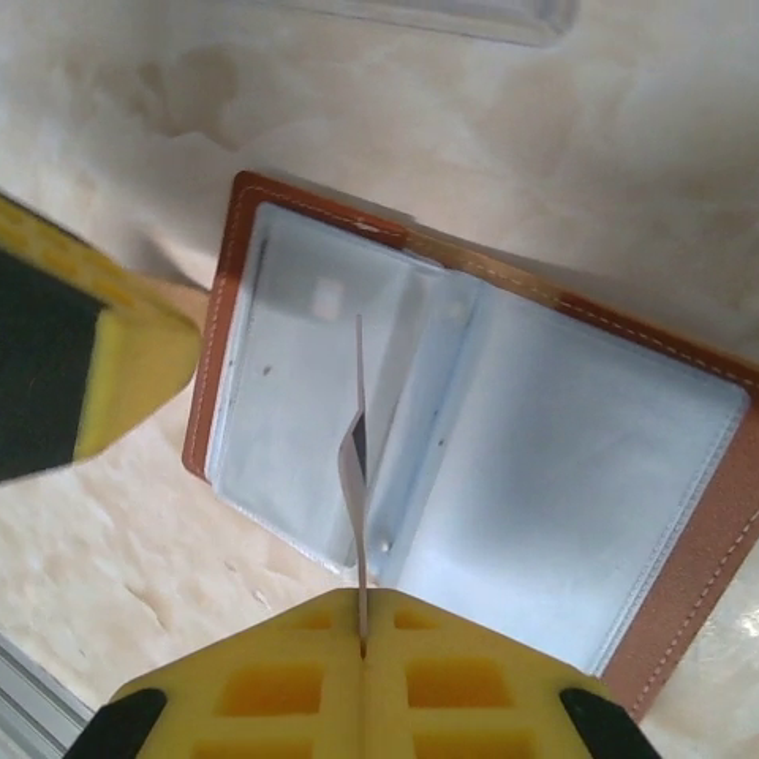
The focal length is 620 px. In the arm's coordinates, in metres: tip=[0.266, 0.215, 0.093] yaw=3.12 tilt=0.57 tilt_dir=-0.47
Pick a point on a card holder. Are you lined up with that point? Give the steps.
Card holder: pixel (581, 467)
Where the gripper would land: (506, 476)
Error right in the image ~ 0.017 m
Error up in the image ~ 0.006 m
Image right, in the arm's axes = (cos(yaw), sin(yaw)) = (cos(3.12), sin(3.12)) = (-1.000, 0.022)
Image up, in the arm's axes = (-sin(yaw), cos(yaw)) = (-0.022, -1.000)
Move = error right * image right + error up * image up = 0.017 * (-1.000, 0.022) + 0.006 * (-0.022, -1.000) = (-0.017, -0.006) m
New position = tip + move = (0.266, 0.215) + (-0.017, -0.006) = (0.249, 0.209) m
Distance to move = sqrt((-0.017)**2 + (-0.006)**2) = 0.018 m
Lined up (within 0.02 m)? 0.018 < 0.02, so yes
